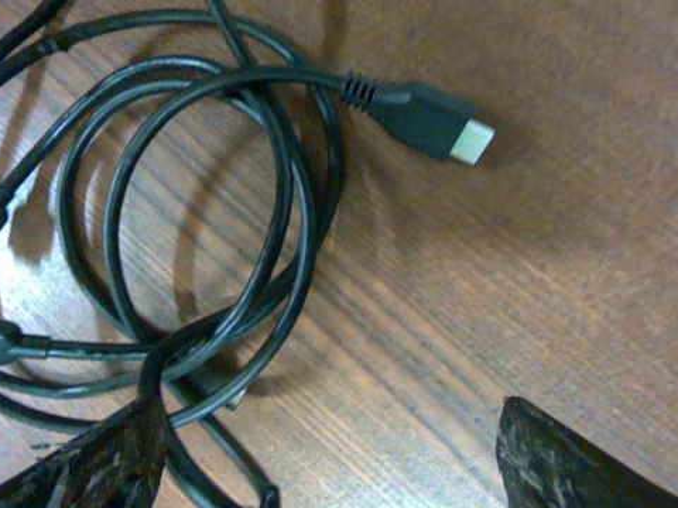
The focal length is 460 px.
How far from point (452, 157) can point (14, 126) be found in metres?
0.190

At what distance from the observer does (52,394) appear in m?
0.179

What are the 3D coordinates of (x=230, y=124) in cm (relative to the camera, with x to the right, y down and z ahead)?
(-4.4, -5.2, 18.5)

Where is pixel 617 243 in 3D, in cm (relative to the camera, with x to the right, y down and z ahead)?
(9.7, -0.4, 15.9)

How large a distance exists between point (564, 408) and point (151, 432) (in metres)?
0.135

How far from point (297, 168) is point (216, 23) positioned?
6.9 centimetres

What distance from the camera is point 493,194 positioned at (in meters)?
0.167

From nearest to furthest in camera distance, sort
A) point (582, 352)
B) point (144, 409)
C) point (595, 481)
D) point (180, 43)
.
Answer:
point (595, 481) → point (144, 409) → point (582, 352) → point (180, 43)

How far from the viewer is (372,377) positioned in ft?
0.555

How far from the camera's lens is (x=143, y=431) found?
84mm

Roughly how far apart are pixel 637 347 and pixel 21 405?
0.226 m

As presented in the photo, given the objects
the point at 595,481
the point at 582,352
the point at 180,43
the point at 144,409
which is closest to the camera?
the point at 595,481

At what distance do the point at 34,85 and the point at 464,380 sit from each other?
0.720 ft

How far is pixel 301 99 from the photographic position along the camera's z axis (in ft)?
0.589

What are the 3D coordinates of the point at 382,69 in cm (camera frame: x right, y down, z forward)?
(1.7, -7.1, 17.6)

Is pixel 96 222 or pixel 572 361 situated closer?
pixel 572 361

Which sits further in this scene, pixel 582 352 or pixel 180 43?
pixel 180 43

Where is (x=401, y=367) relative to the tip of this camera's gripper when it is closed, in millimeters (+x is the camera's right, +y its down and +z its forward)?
(24, 7, 73)

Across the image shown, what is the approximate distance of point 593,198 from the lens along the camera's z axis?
16.1 cm

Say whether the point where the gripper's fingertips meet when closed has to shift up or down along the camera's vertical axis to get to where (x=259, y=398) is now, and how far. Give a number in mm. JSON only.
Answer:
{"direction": "down", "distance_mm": 21}

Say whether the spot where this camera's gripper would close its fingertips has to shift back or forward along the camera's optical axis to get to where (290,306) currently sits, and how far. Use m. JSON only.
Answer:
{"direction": "forward", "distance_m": 0.064}

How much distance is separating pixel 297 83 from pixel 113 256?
0.098 metres

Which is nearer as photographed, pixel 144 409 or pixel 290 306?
pixel 144 409

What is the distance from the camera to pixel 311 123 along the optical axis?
178 millimetres

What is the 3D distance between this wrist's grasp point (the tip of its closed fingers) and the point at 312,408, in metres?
0.081

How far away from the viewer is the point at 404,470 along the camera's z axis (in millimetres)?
165

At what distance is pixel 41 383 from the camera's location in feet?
0.594
